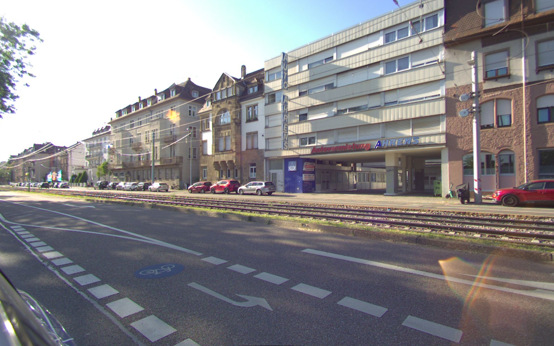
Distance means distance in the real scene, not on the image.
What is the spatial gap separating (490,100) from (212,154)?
1253 inches

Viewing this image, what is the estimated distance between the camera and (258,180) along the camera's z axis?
119ft

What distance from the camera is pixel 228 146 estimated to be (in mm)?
39353

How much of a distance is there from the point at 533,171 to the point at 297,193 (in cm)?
1975

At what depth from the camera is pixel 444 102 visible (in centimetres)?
2268

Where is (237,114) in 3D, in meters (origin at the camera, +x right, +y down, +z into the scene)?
(-4.77, -7.44, 38.48)

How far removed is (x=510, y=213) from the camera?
1230cm

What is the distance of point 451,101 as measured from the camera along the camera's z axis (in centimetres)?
2242

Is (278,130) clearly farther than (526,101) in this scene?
Yes

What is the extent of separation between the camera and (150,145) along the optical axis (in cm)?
5452

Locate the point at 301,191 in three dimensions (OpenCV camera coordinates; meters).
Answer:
(3.18, 2.08, 32.05)

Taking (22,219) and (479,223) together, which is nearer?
(479,223)

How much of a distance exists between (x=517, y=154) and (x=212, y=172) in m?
34.5

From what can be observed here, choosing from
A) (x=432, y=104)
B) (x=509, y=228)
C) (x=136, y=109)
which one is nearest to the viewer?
(x=509, y=228)

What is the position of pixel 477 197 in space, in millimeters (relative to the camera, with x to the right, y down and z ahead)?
(14926, 1841, 20968)

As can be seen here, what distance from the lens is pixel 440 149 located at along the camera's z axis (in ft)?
79.5

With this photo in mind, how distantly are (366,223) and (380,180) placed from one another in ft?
135

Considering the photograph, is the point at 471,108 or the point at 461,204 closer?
the point at 461,204

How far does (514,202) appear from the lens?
16444 millimetres

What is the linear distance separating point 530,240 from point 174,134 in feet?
165

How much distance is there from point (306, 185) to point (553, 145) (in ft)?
66.3

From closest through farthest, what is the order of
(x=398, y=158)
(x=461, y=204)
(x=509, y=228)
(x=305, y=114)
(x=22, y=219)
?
(x=509, y=228) < (x=22, y=219) < (x=461, y=204) < (x=398, y=158) < (x=305, y=114)

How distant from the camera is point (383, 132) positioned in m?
26.0
